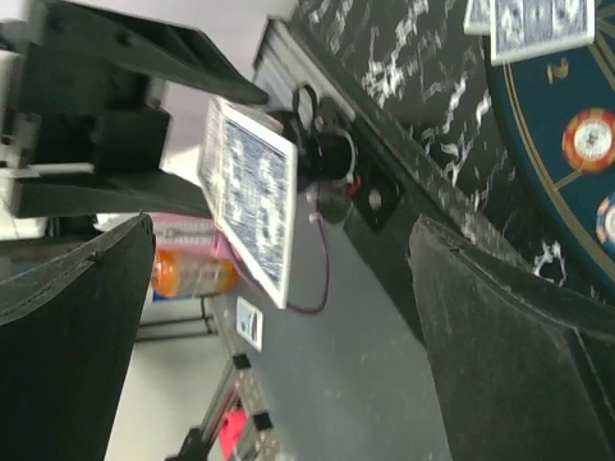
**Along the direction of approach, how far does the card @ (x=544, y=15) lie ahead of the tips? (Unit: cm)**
26.2 cm

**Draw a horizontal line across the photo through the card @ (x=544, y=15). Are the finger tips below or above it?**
below

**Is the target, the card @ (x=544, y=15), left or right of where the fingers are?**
right

